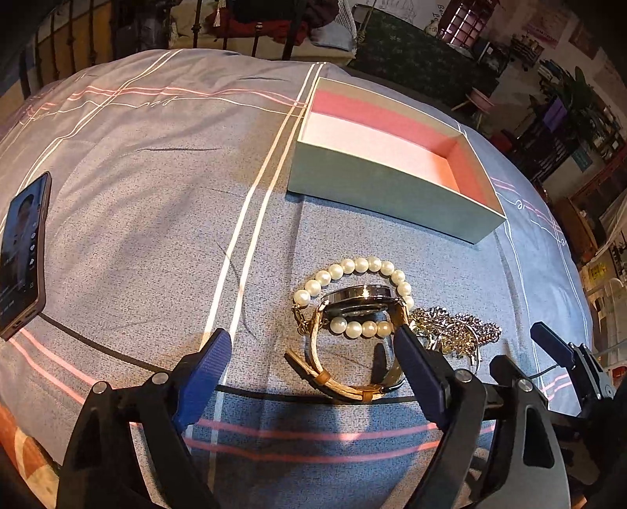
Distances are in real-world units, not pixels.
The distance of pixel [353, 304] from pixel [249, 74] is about 0.379 meters.
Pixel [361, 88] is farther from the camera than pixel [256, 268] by 0.070 meters.
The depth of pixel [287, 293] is 0.143 meters.
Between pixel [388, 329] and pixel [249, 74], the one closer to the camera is pixel [388, 329].
